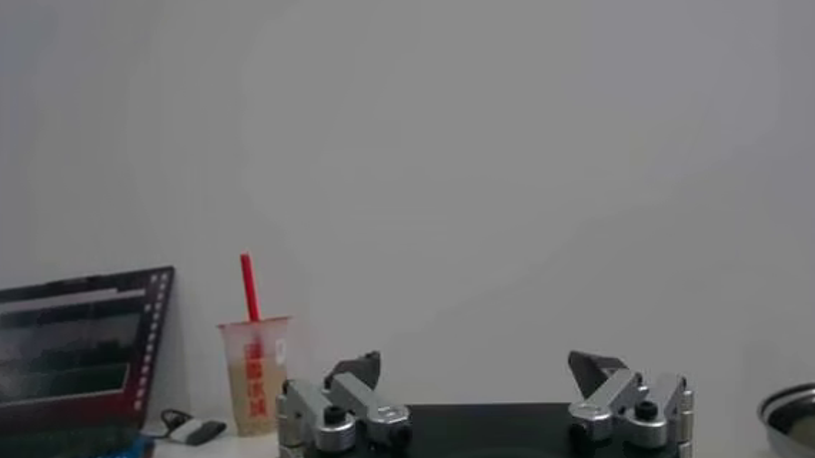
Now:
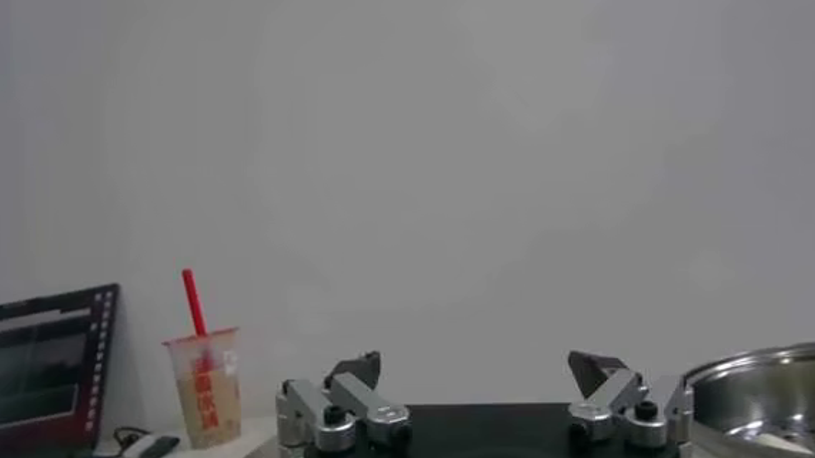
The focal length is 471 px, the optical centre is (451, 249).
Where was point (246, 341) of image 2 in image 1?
[294, 333]
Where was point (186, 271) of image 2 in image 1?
[244, 256]
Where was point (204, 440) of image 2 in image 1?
[251, 427]
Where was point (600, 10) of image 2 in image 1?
[677, 14]
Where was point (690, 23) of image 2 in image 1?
[774, 29]
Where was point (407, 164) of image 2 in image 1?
[468, 163]
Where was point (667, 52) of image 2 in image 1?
[748, 58]
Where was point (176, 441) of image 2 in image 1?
[223, 427]
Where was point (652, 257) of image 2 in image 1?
[723, 272]
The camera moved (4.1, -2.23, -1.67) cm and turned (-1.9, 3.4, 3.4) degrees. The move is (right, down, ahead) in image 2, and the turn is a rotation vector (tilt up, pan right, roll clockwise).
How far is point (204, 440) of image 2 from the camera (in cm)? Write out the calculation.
In image 1: (251, 427)
Lens distortion: small
Without the rotation = (251, 427) rotated by (1.9, -3.4, -3.4) degrees = (231, 426)
Parallax in x = 231 - 204 = 27 px
Pixels from centre = 231 - 451 = -220 px
Depth = (focal length · move right - pixels from centre · move ahead) / parallax = (471 · 4.1 - (-220) · (-1.67)) / 27 = (1931.1 - 367.4) / 27 = 1563.7 / 27 = 57.9 cm
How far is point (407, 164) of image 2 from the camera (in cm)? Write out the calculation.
In image 1: (468, 163)
Lens distortion: small
Without the rotation = (468, 163) rotated by (1.9, -3.4, -3.4) degrees = (434, 147)
Parallax in x = 434 - 407 = 27 px
Pixels from centre = 434 - 451 = -17 px
Depth = (focal length · move right - pixels from centre · move ahead) / parallax = (471 · 4.1 - (-17) · (-1.67)) / 27 = (1931.1 - 28.39) / 27 = 1902.71 / 27 = 70.5 cm
